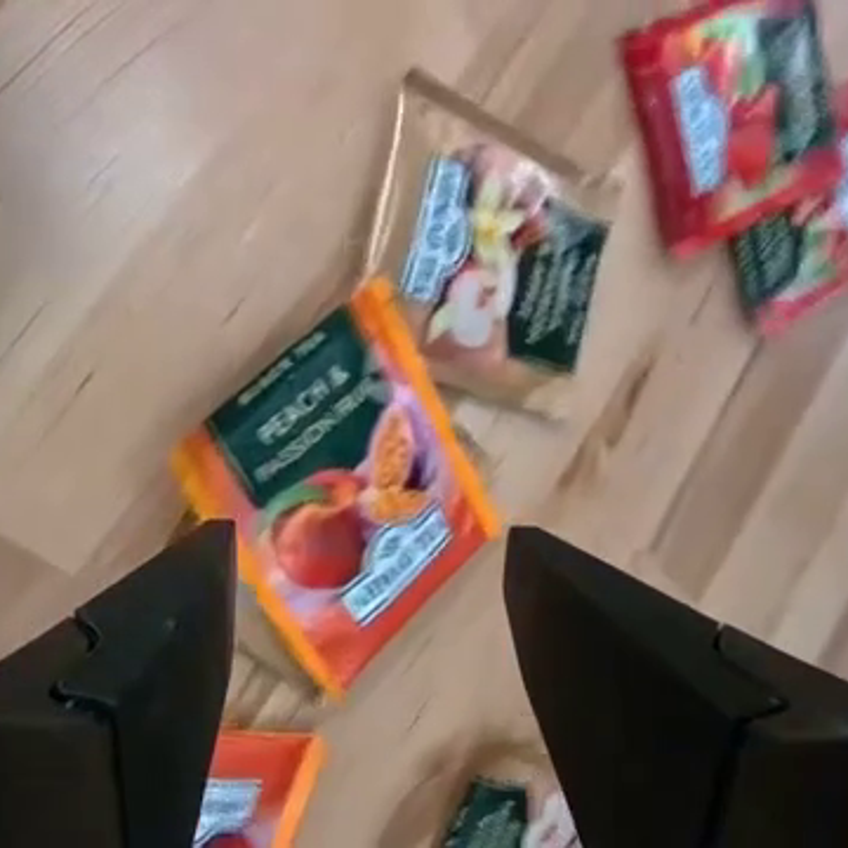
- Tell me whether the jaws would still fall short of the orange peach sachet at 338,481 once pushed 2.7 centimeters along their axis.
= yes
